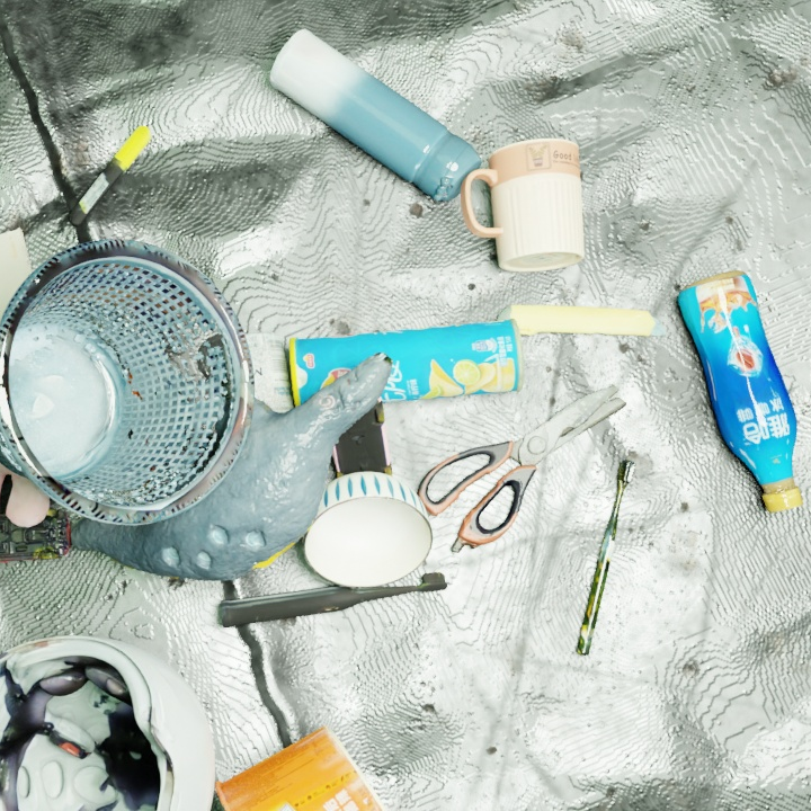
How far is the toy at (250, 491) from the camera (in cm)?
91.2
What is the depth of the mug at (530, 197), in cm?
96.8
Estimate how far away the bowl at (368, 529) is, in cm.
94.4
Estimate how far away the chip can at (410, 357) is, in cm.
96.6
